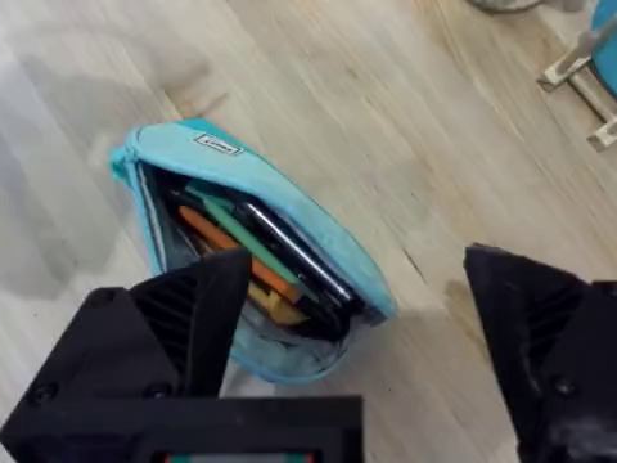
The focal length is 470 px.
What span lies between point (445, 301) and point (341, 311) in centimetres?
9.1

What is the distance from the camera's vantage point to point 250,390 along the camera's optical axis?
383 mm

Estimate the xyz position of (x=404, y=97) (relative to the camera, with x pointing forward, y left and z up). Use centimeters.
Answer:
(40.6, -8.4, 11.8)

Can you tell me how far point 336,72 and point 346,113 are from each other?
4.0 centimetres

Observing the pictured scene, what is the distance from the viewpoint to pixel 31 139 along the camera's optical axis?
431mm

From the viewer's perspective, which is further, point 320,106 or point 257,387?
point 320,106

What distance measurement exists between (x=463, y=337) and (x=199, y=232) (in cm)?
22.5

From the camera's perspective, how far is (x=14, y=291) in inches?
16.21

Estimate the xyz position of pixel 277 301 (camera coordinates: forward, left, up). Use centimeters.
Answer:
(34.8, 2.2, -5.1)

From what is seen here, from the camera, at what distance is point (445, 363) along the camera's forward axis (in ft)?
1.215

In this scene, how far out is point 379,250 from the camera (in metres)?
0.388

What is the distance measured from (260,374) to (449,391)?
15.9cm

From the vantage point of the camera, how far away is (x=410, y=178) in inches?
15.55

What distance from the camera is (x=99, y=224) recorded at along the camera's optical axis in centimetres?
41.4

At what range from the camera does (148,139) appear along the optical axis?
0.353 meters

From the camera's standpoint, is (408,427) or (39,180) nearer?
(408,427)

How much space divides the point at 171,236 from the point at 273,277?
0.260 feet

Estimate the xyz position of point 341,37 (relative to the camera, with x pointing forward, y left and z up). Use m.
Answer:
(0.419, -0.030, 0.174)

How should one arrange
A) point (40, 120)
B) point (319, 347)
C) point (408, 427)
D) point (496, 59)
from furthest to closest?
point (40, 120)
point (496, 59)
point (408, 427)
point (319, 347)

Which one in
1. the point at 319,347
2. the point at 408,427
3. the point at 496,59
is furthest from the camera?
the point at 496,59

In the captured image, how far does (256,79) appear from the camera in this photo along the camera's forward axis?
0.421 metres

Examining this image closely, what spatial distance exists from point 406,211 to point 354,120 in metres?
0.093

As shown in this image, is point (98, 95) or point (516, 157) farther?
point (98, 95)
